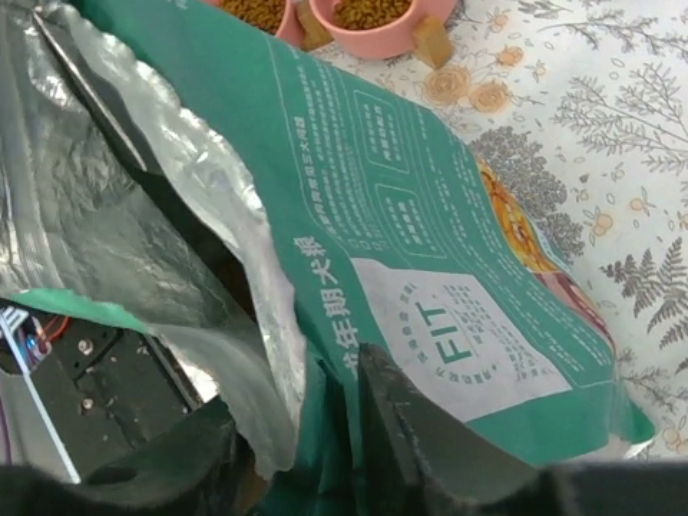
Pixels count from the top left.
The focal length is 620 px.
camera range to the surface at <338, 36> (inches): 21.1
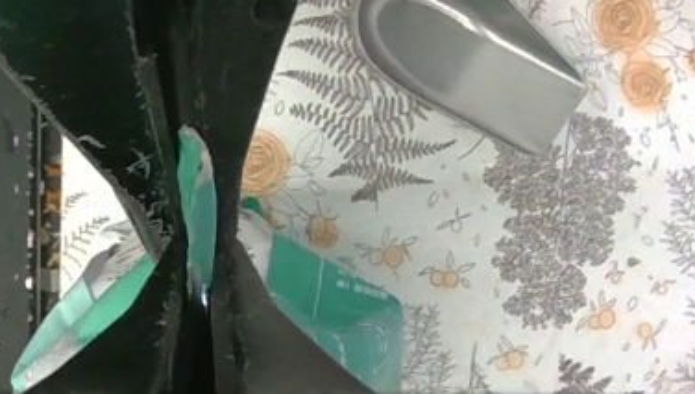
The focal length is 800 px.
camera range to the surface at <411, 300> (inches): 19.3
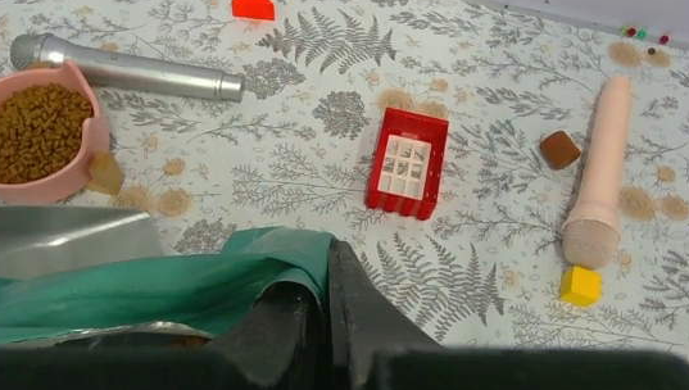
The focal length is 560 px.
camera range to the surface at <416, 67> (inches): 24.5
